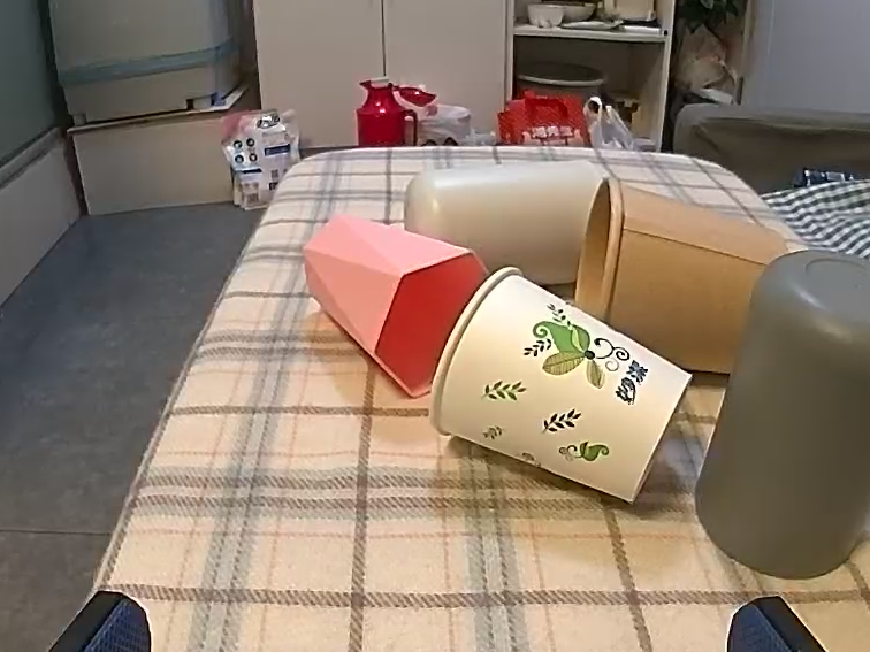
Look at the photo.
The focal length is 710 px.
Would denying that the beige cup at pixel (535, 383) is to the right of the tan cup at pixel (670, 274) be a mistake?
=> No
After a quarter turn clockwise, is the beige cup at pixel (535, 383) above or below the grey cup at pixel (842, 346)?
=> Above
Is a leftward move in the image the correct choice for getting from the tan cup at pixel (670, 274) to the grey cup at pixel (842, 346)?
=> No
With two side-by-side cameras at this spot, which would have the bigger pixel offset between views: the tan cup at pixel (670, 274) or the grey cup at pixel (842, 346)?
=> The grey cup
